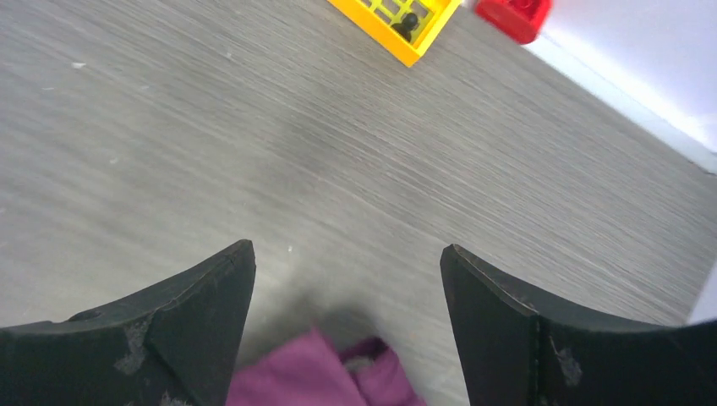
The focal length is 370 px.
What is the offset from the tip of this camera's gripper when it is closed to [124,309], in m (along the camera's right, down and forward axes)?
(-0.047, 0.004, -0.071)

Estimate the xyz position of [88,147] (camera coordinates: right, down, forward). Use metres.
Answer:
(-0.210, -0.048, 0.287)

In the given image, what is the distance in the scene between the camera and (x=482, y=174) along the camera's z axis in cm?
34.9

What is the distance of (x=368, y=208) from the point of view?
1.083ft

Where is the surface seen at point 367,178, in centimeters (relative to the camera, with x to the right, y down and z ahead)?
(1.2, -2.6, 32.9)

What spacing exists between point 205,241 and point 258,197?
0.057 metres

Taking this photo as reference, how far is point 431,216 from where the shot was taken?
342 millimetres

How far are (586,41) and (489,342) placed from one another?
1.195ft

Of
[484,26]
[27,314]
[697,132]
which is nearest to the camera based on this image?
[27,314]

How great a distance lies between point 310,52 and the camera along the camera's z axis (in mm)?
314

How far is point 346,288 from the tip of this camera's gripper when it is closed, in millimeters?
189

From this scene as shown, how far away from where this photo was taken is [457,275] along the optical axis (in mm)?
128

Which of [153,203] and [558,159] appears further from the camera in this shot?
[558,159]

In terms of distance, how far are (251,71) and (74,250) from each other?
0.203 metres

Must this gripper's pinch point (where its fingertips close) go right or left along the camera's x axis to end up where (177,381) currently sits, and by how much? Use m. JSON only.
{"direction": "left", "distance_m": 0.038}

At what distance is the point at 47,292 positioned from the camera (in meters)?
0.286

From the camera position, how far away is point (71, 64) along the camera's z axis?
0.282m

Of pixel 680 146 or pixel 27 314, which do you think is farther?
pixel 680 146

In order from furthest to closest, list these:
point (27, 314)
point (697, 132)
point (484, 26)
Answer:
point (697, 132) > point (484, 26) > point (27, 314)

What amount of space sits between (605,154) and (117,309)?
1.429 ft

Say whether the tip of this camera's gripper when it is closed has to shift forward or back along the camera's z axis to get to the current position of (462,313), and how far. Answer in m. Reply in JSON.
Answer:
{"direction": "back", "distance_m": 0.027}

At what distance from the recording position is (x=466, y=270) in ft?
0.388

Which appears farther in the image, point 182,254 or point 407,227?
point 407,227

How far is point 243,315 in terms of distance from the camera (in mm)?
136

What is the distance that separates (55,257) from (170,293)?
274 mm

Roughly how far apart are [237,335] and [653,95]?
0.447 metres

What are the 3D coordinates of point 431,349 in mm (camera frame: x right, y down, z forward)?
(74, 136, 349)
